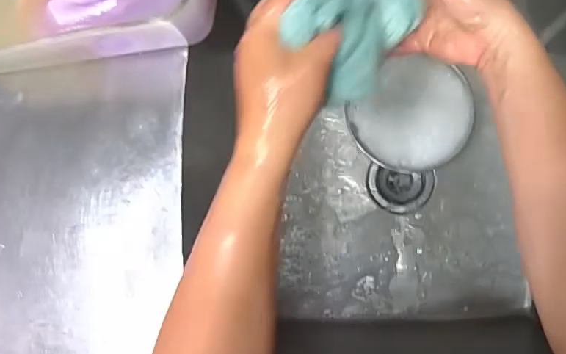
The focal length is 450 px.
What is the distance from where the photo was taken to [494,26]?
0.948 feet

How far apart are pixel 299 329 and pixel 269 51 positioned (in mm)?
569

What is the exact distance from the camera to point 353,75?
0.328 meters

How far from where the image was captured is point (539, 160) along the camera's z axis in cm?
27.0

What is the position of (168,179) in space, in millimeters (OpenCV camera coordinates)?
(-119, 1, 458)

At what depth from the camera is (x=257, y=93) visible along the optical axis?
310 millimetres

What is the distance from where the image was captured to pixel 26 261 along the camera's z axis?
482mm

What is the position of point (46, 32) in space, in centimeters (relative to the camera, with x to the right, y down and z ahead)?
(-25.2, -15.0, 40.7)

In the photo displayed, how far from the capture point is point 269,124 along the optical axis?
12.38 inches

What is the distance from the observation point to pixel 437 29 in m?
0.346

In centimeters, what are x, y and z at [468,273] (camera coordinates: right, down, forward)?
(31.8, 16.7, 71.9)

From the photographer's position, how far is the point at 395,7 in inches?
12.57

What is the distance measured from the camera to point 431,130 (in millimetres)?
648
